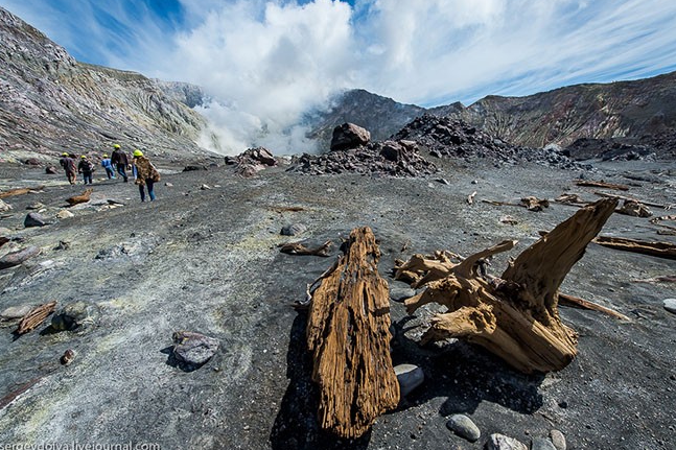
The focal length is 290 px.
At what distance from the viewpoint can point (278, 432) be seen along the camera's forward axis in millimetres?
2731

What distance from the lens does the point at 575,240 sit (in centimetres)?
307

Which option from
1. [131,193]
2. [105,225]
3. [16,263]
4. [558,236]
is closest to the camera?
[558,236]

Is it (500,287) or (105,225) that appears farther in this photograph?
(105,225)

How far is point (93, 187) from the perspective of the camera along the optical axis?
49.5 feet

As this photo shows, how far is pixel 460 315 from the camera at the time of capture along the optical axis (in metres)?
3.13

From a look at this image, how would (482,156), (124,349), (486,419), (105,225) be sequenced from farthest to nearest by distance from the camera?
(482,156) → (105,225) → (124,349) → (486,419)

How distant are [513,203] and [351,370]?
37.8 ft

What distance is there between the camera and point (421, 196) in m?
12.5

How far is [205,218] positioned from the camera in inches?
353

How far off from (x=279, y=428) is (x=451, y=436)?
1.58 metres

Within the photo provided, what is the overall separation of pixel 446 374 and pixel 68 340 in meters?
4.88

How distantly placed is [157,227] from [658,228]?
14640mm

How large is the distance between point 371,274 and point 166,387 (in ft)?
9.28

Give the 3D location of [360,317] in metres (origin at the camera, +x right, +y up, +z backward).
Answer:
(0.27, -1.08, -3.38)

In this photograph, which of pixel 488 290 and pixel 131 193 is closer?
pixel 488 290

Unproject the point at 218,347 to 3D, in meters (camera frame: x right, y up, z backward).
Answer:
(-1.52, -1.56, -3.74)

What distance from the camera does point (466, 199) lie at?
12006 millimetres

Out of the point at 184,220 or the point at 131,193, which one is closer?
the point at 184,220

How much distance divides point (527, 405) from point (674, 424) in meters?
1.19

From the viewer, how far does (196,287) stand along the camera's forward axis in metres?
5.24

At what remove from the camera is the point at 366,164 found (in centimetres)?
1707

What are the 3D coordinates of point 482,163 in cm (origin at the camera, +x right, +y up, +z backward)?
(1065, 454, -2135)
